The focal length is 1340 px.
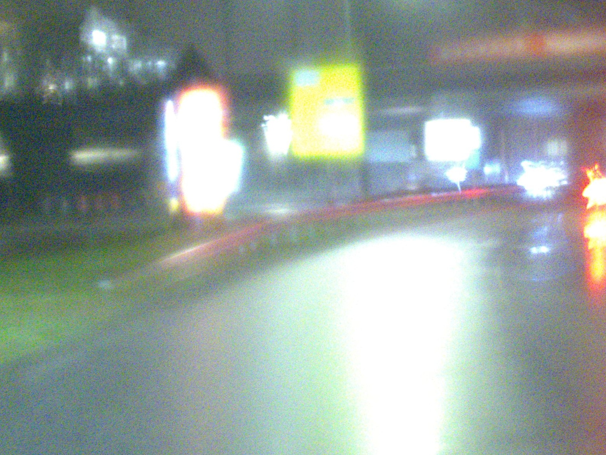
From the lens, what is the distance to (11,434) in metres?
8.12

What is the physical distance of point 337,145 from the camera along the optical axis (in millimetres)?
46127

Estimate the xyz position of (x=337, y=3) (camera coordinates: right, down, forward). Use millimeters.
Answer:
(1169, -7555, 45532)

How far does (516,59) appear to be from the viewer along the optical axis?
2413 inches

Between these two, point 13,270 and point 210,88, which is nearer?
point 13,270

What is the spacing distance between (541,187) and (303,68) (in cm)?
1680

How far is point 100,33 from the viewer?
17.8 meters

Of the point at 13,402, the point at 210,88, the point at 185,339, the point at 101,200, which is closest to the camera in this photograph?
the point at 13,402

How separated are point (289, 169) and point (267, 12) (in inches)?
213

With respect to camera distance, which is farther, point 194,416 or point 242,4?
point 242,4

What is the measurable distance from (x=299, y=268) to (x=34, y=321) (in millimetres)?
32797

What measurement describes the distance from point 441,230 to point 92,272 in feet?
84.7

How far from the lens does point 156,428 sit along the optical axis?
27.6 ft

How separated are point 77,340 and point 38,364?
1.51 meters

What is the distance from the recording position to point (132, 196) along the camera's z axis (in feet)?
236

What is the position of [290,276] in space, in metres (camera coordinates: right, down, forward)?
(-0.43, 1.66, 46.30)

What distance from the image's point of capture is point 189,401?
372 inches

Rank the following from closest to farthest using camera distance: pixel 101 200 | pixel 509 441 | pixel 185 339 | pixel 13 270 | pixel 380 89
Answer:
pixel 509 441, pixel 185 339, pixel 13 270, pixel 380 89, pixel 101 200

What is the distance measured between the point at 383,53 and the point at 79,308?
32.0 meters

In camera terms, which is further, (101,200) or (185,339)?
(101,200)

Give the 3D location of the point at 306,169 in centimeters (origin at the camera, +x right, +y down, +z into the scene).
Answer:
(13, -198, 4638)

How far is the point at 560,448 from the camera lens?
781cm

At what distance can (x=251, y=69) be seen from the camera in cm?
4603
